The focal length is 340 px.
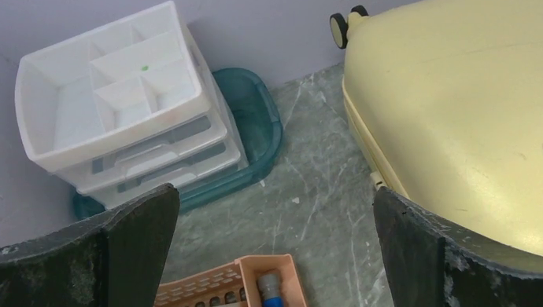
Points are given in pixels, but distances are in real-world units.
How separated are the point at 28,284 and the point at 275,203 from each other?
1.703 feet

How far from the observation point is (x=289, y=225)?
55.3cm

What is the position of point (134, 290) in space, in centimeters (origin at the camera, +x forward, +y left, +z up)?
(11.1, 4.4, -4.4)

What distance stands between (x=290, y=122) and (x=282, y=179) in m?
0.124

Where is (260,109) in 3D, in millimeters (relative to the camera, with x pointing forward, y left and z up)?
(653, 21, 84)

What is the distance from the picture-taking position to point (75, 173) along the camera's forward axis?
47.3cm

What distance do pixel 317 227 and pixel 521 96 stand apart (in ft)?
1.083

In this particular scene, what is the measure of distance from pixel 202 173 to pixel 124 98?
6.45 inches

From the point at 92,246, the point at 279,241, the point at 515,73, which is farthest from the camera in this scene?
the point at 279,241

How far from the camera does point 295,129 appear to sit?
65.4cm

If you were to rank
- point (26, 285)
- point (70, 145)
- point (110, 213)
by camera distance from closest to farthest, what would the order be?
1. point (26, 285)
2. point (110, 213)
3. point (70, 145)

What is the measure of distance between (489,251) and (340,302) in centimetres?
44.4

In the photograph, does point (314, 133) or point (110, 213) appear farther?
point (314, 133)

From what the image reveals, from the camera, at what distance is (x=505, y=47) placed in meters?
0.358

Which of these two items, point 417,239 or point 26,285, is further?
point 417,239

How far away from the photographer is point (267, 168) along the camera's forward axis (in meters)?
0.619

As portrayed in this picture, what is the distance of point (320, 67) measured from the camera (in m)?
0.725

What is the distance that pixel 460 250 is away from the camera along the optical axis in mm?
76

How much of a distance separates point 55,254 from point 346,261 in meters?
0.477

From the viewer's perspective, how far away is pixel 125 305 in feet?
0.344

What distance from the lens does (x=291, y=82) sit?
72.3 centimetres

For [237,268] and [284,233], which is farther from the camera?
[284,233]

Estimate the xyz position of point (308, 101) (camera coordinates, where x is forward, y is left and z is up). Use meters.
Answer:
(0.684, -0.075, 0.105)
